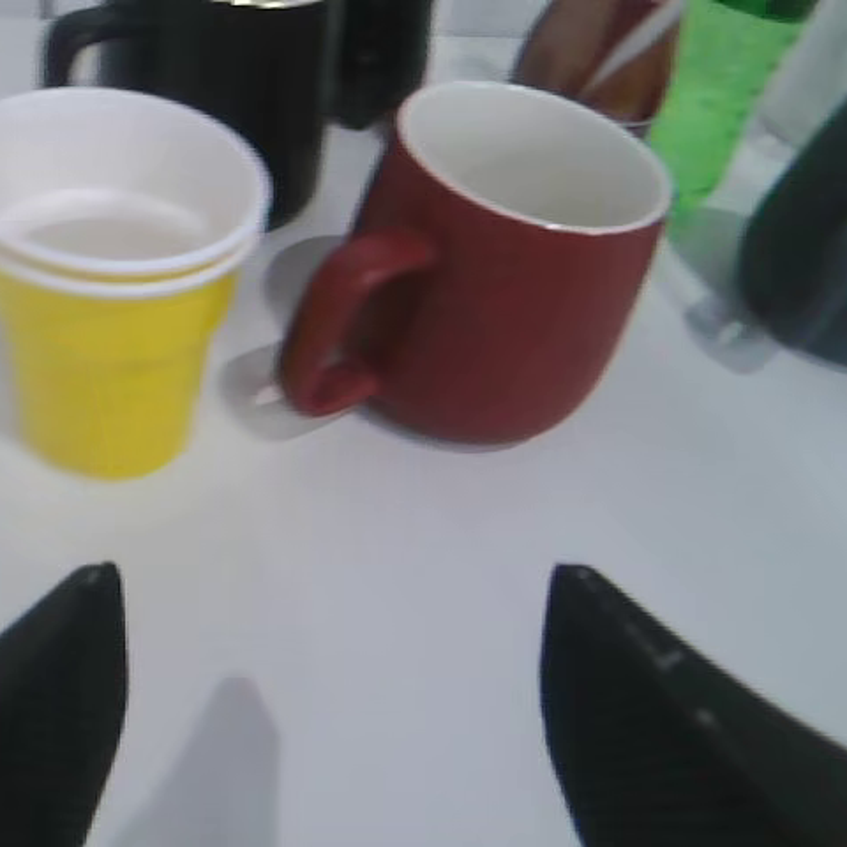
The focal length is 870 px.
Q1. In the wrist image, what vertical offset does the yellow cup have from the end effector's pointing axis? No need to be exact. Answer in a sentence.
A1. Aligning the fingers with the yellow cup, as seen in the wrist camera, takes a vertical move of 0.03 m up.

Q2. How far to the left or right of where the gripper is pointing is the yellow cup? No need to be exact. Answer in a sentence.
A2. The off-center distance of the yellow cup from the gripper centerline is 0.05 m left.

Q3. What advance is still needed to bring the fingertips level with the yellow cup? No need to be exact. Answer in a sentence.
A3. The forward offset of the yellow cup from the gripper's fingertips along the gripper's axis is 0.08 m.

